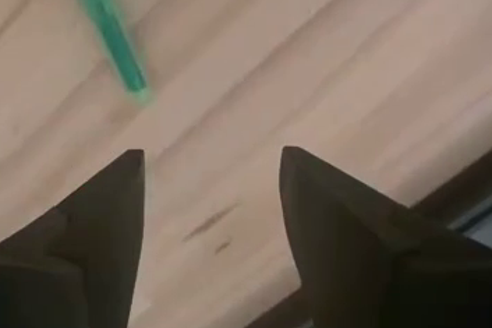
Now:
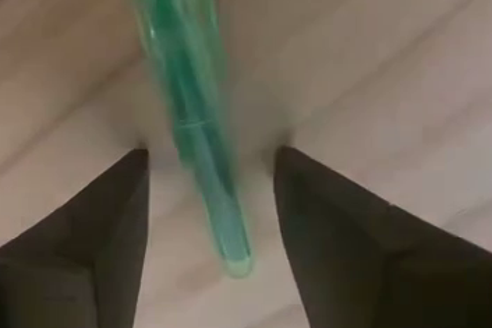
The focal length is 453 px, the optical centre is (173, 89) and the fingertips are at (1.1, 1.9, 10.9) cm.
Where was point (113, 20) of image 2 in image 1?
out of view
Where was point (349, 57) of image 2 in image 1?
out of view
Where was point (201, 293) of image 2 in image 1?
[125, 126]
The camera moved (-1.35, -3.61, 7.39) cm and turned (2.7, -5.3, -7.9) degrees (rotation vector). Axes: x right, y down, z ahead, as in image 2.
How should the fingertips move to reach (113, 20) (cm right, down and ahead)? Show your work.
Same point in image 1: out of view, so can't triangulate
Depth by eye: about 9.7 cm
Right of the camera = (x - centre x) * depth / focal length = (113 - 173) * 9.7 / 453 = -1.3 cm
Down from the camera = (y - centre y) * depth / focal length = (20 - 89) * 9.7 / 453 = -1.5 cm
Offset = (right, down, depth) - fingertips = (-1.3, -1.5, 9.7) - (1.1, 1.9, 10.9) = (-2.4, -3.4, -1.2) cm
Is that point where the fingertips would close? no
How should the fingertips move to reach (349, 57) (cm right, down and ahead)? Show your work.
Same point in image 1: out of view, so can't triangulate
Depth by eye: about 10.1 cm
Right of the camera = (x - centre x) * depth / focal length = (349 - 173) * 10.1 / 453 = 3.9 cm
Down from the camera = (y - centre y) * depth / focal length = (57 - 89) * 10.1 / 453 = -0.7 cm
Offset = (right, down, depth) - fingertips = (3.9, -0.7, 10.1) - (1.1, 1.9, 10.9) = (2.8, -2.6, -0.8) cm
Is that point where the fingertips would close? no
